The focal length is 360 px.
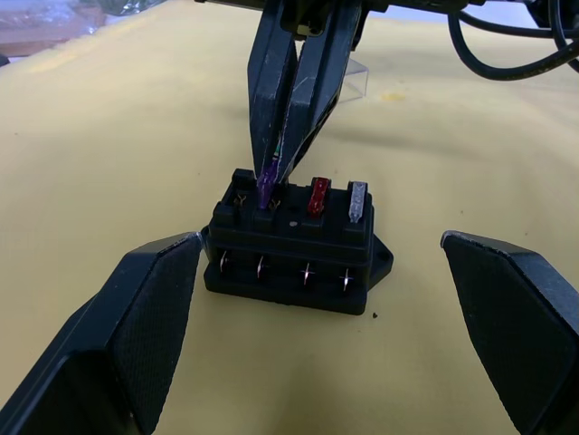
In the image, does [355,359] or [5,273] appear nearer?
[355,359]

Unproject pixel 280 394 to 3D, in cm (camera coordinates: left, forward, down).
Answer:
(0.3, 11.5, 5.8)

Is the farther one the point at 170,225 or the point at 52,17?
the point at 52,17

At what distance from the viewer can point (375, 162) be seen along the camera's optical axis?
0.704 ft

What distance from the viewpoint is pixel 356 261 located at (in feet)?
0.42

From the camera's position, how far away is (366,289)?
137 mm

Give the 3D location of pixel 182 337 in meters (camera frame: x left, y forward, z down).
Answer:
(0.027, 0.088, 0.030)

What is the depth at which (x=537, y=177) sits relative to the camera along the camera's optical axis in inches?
7.99

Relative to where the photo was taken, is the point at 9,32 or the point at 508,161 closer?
the point at 508,161

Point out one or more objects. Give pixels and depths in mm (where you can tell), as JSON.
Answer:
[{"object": "clear cover", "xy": [355, 80]}, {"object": "purple fuse", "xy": [266, 188], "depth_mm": 134}]

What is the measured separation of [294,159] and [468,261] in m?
0.07

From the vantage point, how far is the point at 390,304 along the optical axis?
141mm

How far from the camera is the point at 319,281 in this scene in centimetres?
13.9

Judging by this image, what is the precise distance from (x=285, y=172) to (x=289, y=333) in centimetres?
6.0

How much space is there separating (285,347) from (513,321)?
0.08m

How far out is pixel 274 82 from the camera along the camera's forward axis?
12.8 centimetres

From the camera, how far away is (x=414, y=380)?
0.380 ft

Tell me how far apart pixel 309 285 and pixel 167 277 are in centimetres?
7.1
